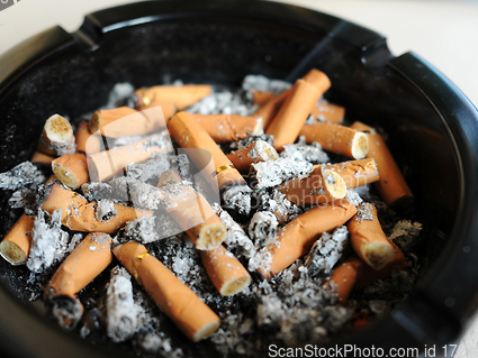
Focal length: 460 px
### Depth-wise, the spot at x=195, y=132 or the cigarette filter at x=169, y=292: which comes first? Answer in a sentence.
Of the spot at x=195, y=132 and the cigarette filter at x=169, y=292, nearest the camera position is the cigarette filter at x=169, y=292.

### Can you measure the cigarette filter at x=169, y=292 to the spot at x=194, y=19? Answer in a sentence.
The distance separating the cigarette filter at x=169, y=292 and the spot at x=194, y=19 is roughly 97 mm.

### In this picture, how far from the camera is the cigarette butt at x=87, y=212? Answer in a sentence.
From the lens, the cigarette butt at x=87, y=212 is about 114 mm away.

